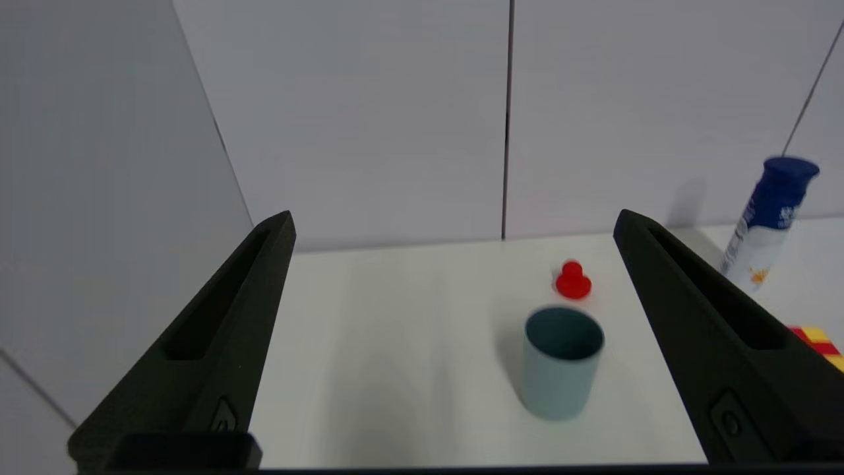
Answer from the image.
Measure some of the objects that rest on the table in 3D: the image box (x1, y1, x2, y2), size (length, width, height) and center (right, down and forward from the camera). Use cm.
light blue cup: [521, 307, 605, 420]; [7.1, 7.0, 10.4]; [13.4, 12.8, 41.5] cm

